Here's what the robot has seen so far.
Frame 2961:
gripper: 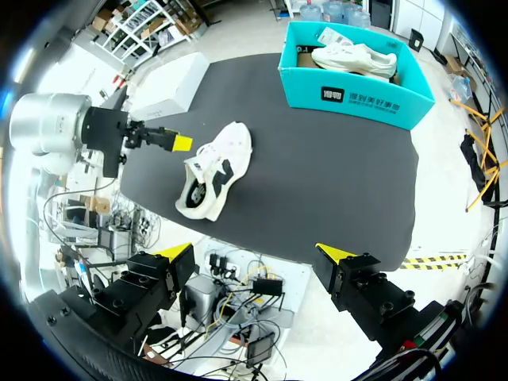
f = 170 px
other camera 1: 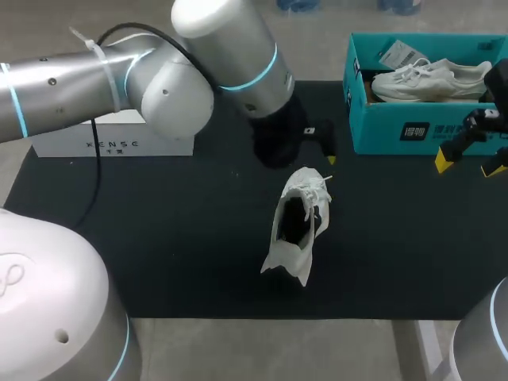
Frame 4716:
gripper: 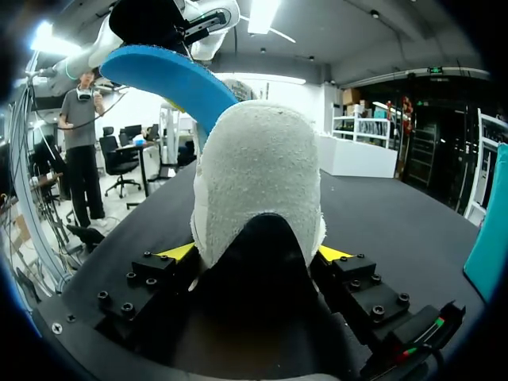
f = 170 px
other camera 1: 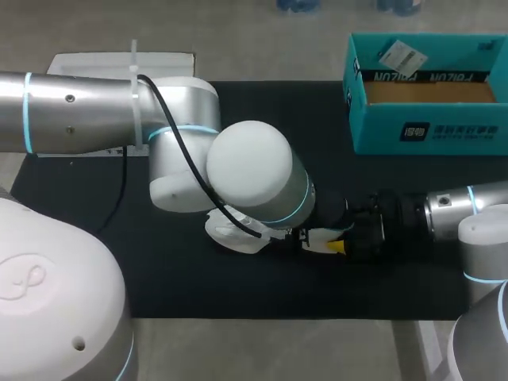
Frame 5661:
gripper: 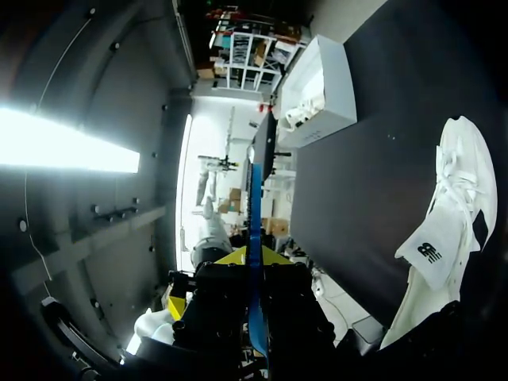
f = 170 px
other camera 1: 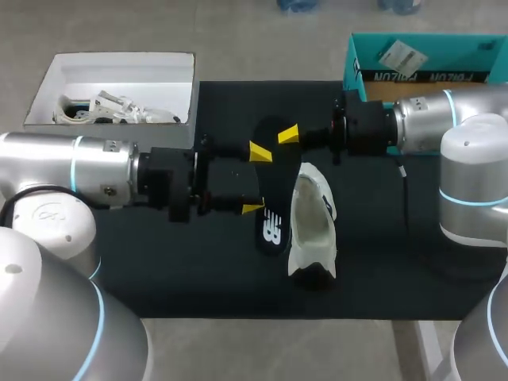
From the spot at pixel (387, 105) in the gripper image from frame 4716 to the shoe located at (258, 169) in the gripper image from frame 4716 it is 362 centimeters.
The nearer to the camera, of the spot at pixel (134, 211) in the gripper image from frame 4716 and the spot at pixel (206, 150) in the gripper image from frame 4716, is the spot at pixel (206, 150) in the gripper image from frame 4716.
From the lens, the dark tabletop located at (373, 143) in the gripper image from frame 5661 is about 28 centimeters away.
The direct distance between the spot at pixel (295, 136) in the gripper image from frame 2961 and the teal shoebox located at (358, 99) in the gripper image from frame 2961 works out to 20 centimeters.
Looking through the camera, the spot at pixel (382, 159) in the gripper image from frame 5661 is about 26 centimeters away.
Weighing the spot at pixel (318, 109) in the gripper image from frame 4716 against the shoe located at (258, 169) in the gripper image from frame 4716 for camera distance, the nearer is the shoe located at (258, 169) in the gripper image from frame 4716.
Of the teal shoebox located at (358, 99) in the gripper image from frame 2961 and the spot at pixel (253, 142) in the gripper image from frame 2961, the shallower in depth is the teal shoebox located at (358, 99) in the gripper image from frame 2961.
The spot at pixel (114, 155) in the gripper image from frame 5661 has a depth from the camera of 145 centimeters.
